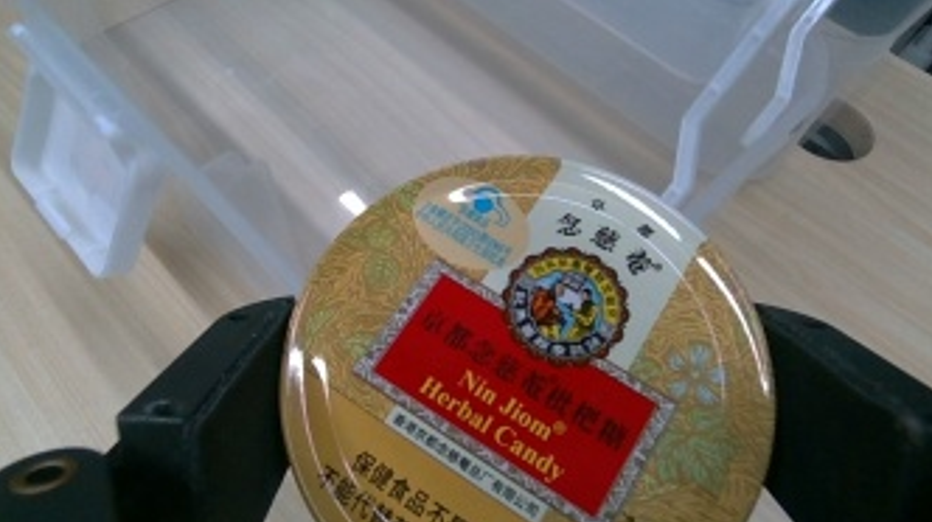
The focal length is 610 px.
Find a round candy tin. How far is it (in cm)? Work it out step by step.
Location: (526, 385)
Endpoints: (284, 390), (770, 390)
Size in the image = 770 − 284 = 486 px
Physical size ≈ 6.3 cm
Distance = focal length × physical size / size in the image = 610 × 6.3 / 486 = 7.9 cm
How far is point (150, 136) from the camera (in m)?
0.175
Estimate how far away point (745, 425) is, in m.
0.078
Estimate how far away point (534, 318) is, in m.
0.080
